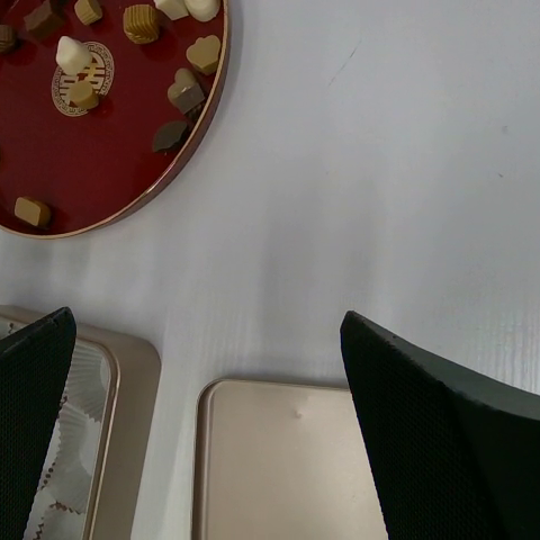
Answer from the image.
[request] Relative to the gold emblem, is a leftward gripper move in the camera view a move toward or away from it? Answer in JSON.
[reply] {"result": "toward"}
[request] Should a person facing the camera turn right to look at the red plate located at (91,165)? Answer in JSON.
[reply] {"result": "yes"}
[request] After giving the photo a quarter turn to the left, is the gripper below or above the gold emblem? Answer in JSON.
[reply] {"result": "above"}
